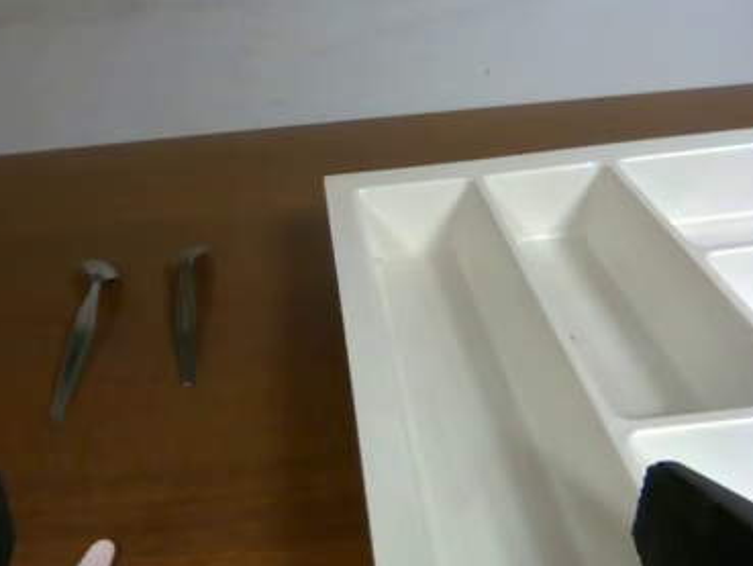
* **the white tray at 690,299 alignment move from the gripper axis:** 17.6 cm right, then 8.3 cm down.
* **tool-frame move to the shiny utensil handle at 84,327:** 14.6 cm left, then 13.4 cm down, then 26.8 cm forward.
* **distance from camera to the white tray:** 32.2 cm.
